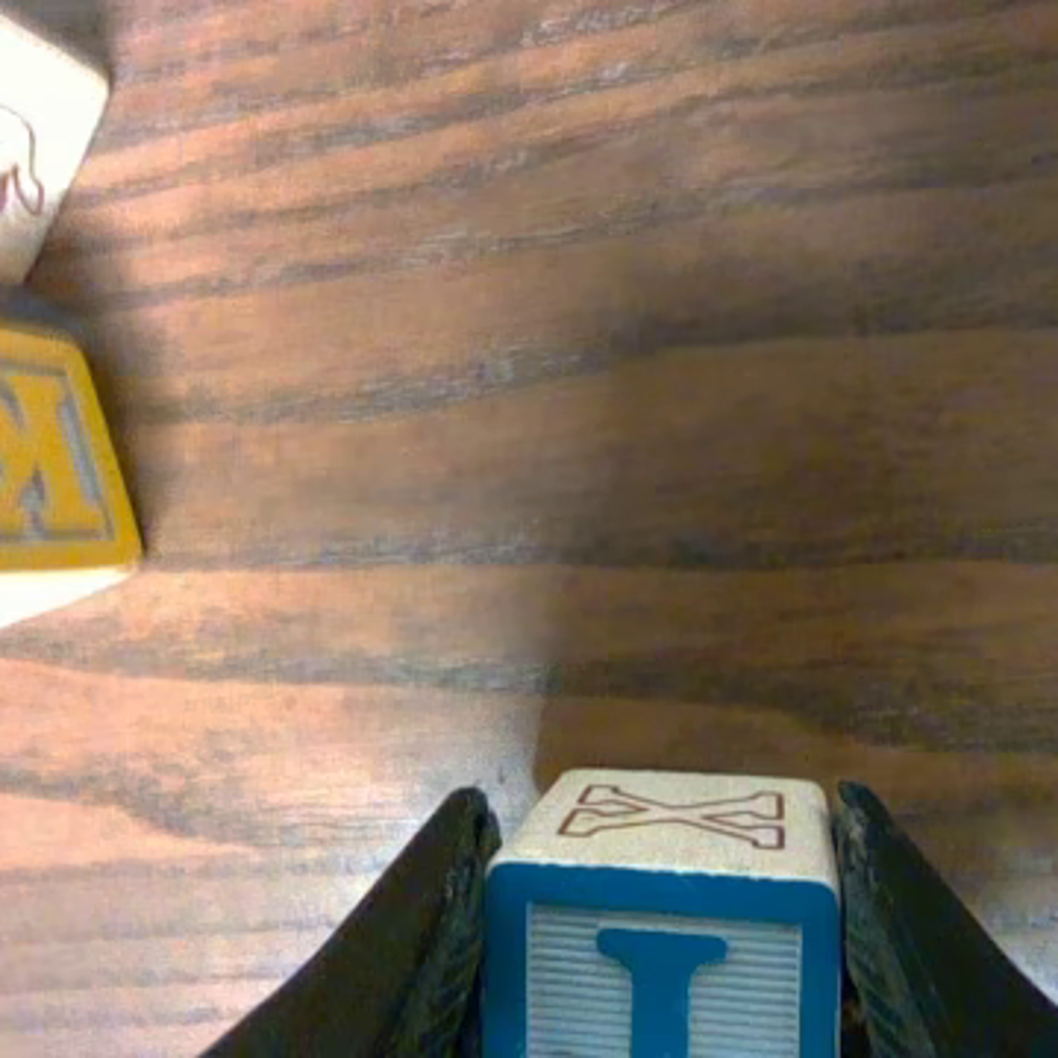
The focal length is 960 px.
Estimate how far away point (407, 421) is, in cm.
11.2
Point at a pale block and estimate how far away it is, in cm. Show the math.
Position in the image: (665, 868)
Edge pixels: (489, 913), (839, 913)
Apparent span = 839 - 489 = 350 px
True span ≈ 2.8 cm
Depth = focal length × true span / apparent span = 960 × 2.8 / 350 = 7.7 cm
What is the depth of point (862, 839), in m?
0.080
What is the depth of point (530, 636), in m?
0.110
